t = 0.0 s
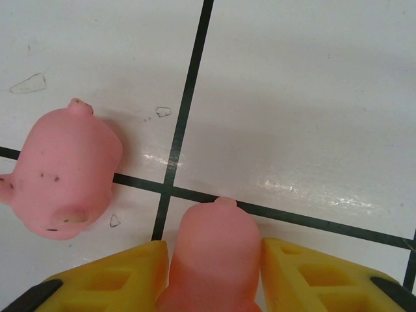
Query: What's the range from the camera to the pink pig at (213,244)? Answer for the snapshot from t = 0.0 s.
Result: 8 cm.
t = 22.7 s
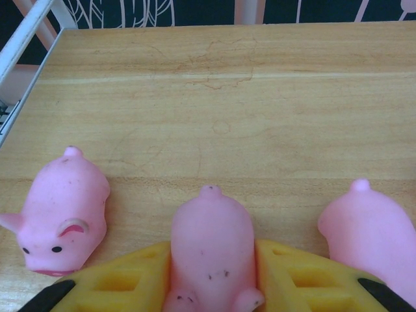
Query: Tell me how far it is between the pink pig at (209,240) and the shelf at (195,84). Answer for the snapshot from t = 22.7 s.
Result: 10 cm.
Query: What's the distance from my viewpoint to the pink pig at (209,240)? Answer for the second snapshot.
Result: 8 cm.
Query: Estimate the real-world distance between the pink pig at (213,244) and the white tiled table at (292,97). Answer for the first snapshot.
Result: 6 cm.
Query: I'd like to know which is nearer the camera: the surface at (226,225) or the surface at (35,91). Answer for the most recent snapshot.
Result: The surface at (226,225).
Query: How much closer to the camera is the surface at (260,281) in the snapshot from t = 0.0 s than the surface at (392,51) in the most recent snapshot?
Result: 6 cm.
